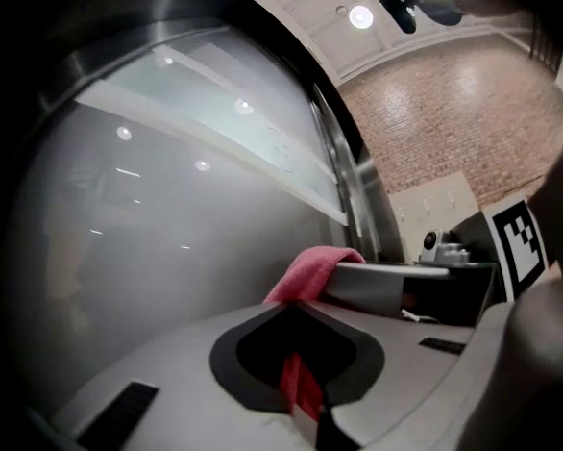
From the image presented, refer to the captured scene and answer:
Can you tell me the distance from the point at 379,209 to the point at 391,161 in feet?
3.687

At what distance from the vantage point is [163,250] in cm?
13.0

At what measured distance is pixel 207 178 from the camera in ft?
0.598

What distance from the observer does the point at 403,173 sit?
1585 millimetres

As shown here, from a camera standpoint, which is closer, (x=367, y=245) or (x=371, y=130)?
(x=367, y=245)

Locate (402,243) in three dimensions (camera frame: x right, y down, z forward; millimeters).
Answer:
(1192, 170, 1177)

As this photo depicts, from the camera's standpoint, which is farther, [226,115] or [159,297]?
[226,115]

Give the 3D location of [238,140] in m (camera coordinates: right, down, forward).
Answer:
(-0.080, -0.160, 0.247)

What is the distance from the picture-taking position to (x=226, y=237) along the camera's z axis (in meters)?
0.188

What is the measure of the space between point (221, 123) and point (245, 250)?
0.230 meters

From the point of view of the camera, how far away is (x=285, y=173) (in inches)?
13.09

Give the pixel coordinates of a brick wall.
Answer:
[450,122]

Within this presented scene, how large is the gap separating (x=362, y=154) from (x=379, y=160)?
669 millimetres

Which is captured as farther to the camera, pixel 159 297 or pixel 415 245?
pixel 415 245

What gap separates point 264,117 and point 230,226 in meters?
0.325

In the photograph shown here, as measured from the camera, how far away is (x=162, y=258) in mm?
128

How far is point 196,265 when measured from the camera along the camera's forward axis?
0.494ft

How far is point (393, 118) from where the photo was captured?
5.749 feet
